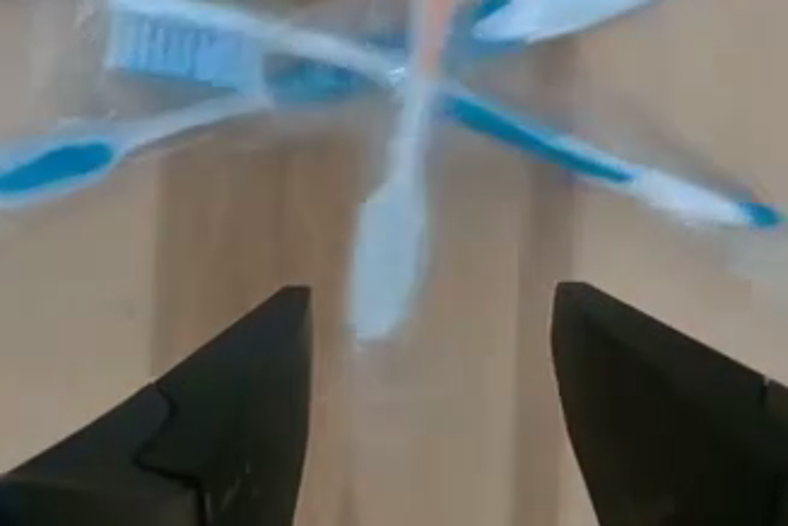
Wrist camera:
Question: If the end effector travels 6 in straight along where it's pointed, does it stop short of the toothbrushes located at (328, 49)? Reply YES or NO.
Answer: NO

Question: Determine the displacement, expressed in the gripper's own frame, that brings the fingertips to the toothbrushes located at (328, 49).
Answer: Shift 19 mm to the left, 25 mm up and 70 mm forward.

